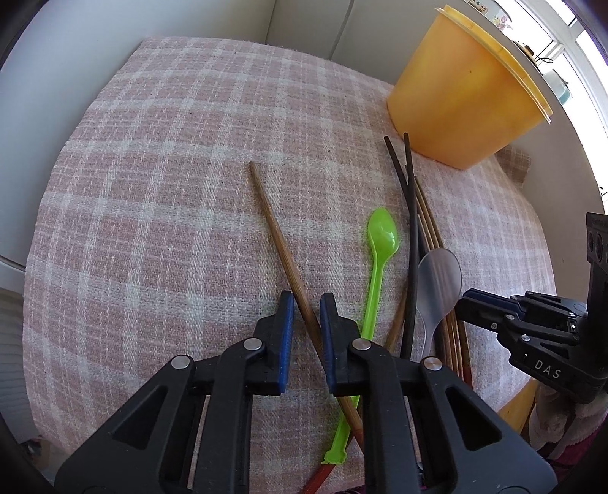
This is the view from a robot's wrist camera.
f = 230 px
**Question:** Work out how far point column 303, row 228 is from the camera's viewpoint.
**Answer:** I'd estimate 135mm.

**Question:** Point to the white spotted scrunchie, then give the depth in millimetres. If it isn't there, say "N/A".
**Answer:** N/A

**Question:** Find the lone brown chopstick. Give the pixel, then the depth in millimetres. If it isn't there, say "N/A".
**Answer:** column 274, row 224, 130mm

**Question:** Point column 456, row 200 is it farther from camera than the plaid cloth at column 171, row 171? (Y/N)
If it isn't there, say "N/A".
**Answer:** Y.

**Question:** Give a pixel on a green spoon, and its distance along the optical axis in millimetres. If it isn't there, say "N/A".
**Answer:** column 382, row 236, 144mm

